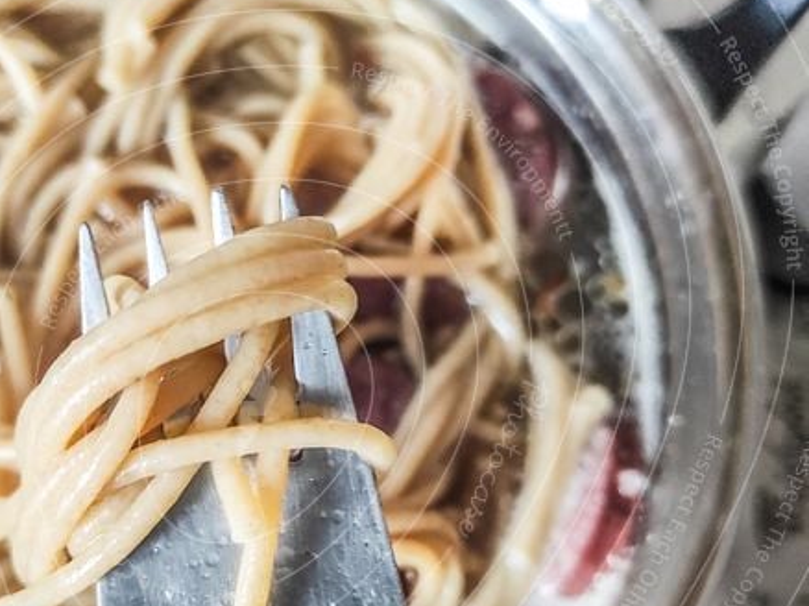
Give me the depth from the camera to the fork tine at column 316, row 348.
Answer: 15.7 centimetres
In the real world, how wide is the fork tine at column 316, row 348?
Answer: 0.4 centimetres
